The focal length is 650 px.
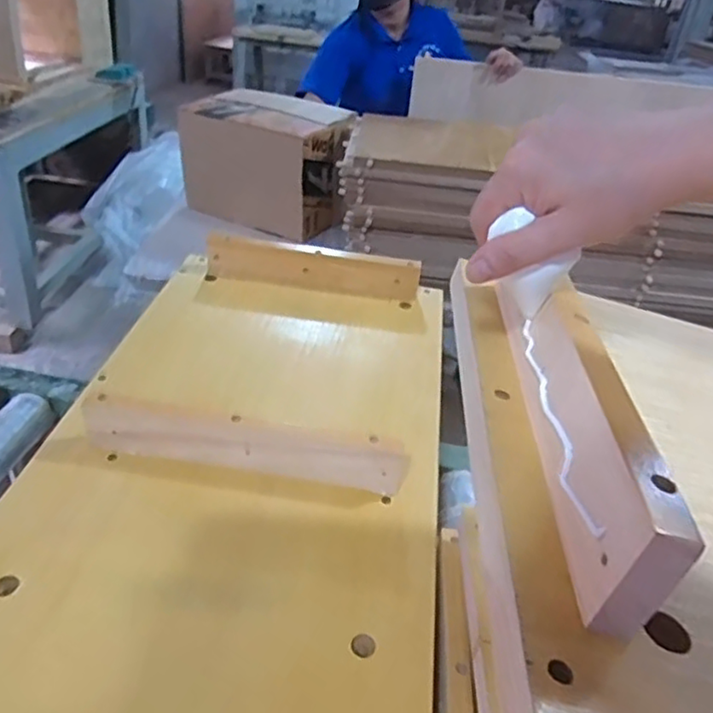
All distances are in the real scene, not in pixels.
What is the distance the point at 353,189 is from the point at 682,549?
1051 millimetres

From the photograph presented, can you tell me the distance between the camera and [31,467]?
62.4cm

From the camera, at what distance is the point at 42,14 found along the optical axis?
2.345 m

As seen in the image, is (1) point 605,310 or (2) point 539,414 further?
(1) point 605,310

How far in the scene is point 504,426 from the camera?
34.8cm

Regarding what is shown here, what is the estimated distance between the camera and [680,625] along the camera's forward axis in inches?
10.50

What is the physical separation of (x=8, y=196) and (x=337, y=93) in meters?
1.142

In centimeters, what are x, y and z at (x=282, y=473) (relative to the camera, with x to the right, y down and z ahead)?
(-7.3, 11.5, 63.8)

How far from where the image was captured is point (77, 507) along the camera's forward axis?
0.586 metres

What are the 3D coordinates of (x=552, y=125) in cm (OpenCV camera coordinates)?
(9.9, -11.7, 32.9)

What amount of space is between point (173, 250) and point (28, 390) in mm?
500

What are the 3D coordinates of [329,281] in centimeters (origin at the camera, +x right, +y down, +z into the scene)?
(-4.0, -11.0, 95.6)

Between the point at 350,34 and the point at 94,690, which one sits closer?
the point at 94,690

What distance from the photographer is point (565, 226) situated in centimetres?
33.5

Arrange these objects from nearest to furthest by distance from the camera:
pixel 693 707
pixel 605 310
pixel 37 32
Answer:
pixel 693 707 → pixel 605 310 → pixel 37 32

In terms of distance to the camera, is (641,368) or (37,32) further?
(37,32)

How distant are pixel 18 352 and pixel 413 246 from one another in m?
1.647

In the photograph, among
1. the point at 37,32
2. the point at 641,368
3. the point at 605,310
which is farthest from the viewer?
the point at 37,32

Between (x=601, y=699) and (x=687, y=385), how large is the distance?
29.3 cm

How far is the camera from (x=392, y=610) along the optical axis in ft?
1.758

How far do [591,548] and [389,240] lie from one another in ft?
3.374

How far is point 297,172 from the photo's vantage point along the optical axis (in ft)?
4.544

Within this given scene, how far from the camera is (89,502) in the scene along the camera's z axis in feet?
1.942
